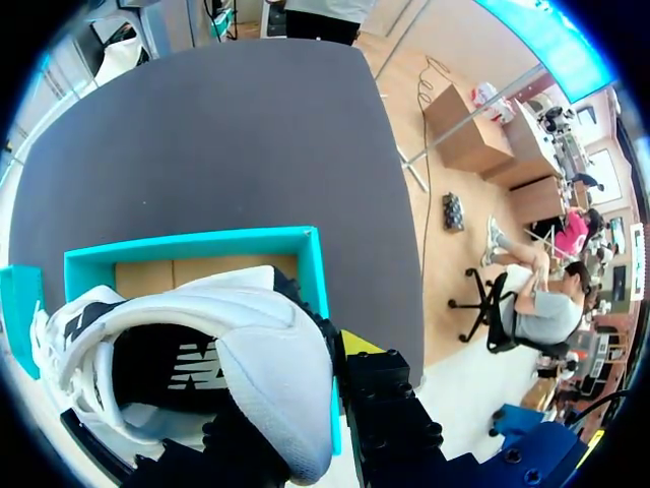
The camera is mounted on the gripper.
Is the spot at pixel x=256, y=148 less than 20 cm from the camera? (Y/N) N
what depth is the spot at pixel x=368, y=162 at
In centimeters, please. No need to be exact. 40 cm
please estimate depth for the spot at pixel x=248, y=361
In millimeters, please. 63 mm
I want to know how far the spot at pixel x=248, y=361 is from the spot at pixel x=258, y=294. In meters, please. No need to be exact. 0.03 m
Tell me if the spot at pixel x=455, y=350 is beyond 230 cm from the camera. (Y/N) N
